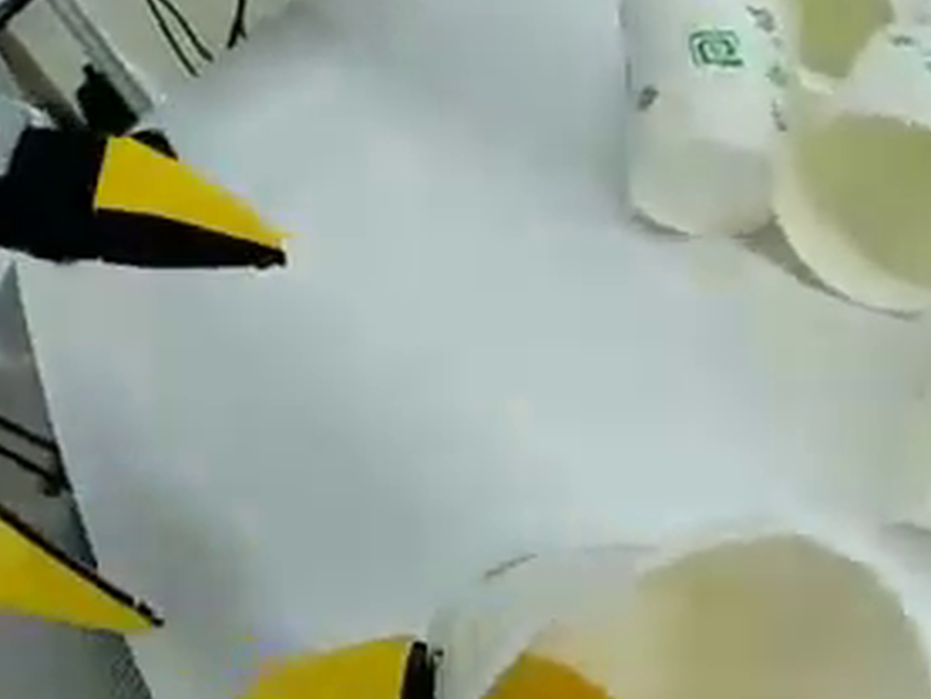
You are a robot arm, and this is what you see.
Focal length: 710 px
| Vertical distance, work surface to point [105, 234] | 119 mm |
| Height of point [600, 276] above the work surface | 0 mm |
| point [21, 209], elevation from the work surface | 135 mm |
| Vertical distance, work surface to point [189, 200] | 113 mm |
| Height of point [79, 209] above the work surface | 127 mm |
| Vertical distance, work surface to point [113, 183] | 126 mm |
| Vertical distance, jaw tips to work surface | 66 mm |
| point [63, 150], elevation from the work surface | 137 mm |
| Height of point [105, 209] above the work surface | 124 mm |
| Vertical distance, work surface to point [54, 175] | 135 mm |
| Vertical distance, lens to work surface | 195 mm |
